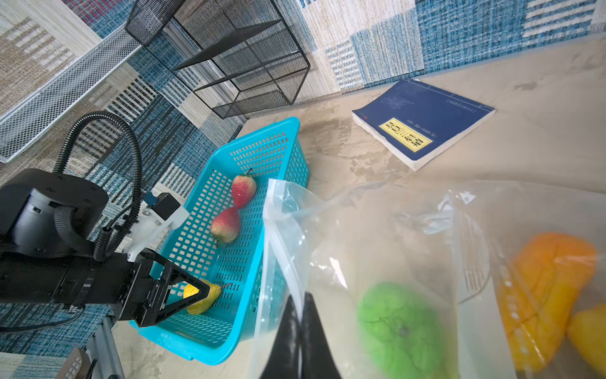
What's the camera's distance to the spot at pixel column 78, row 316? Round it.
0.56 m
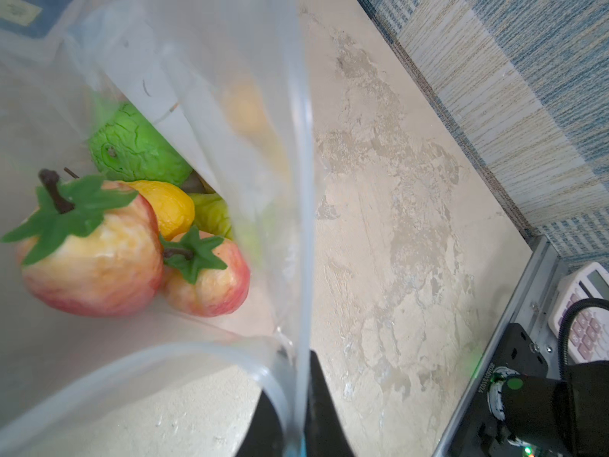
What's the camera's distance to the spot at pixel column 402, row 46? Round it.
0.51 m
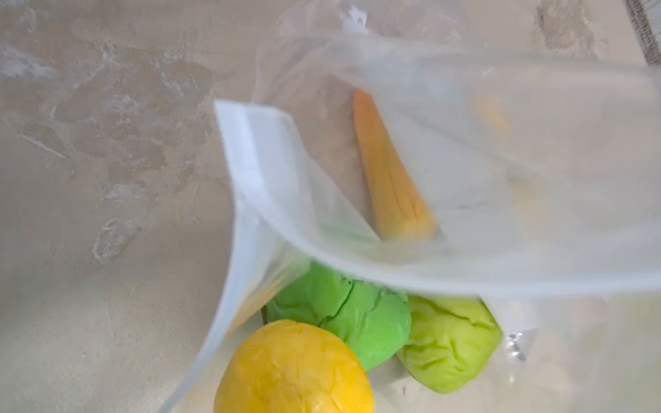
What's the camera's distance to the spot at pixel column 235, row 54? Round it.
0.27 m
